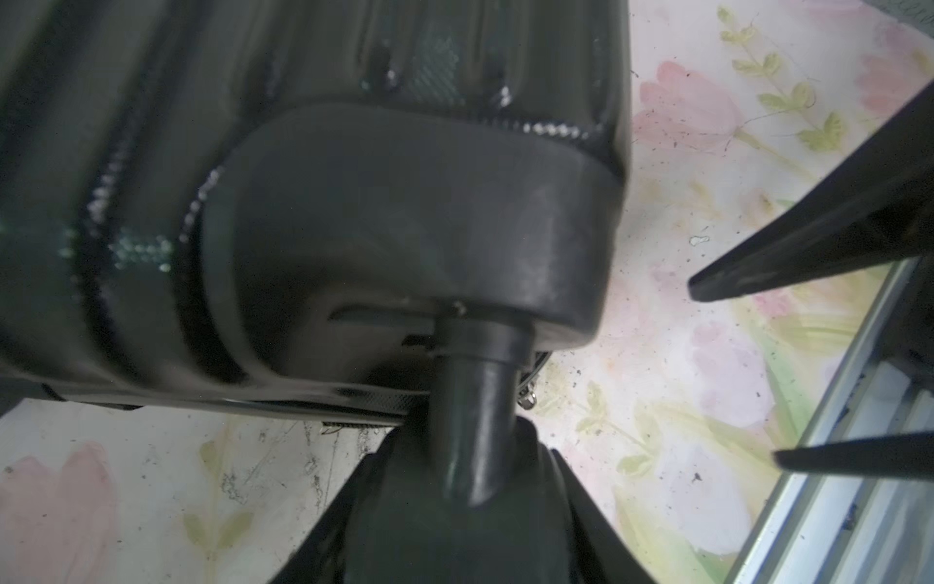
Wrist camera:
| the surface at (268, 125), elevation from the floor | 221 millimeters |
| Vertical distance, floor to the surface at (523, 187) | 219 millimeters |
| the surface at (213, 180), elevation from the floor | 220 millimeters |
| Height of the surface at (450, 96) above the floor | 223 millimeters |
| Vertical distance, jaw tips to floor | 159 millimeters |
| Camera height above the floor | 265 millimeters |
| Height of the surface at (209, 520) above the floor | 0 millimeters |
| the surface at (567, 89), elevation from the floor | 221 millimeters |
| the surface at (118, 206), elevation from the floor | 220 millimeters |
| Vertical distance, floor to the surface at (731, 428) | 0 millimeters |
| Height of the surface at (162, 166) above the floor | 220 millimeters |
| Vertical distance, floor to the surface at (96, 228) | 219 millimeters |
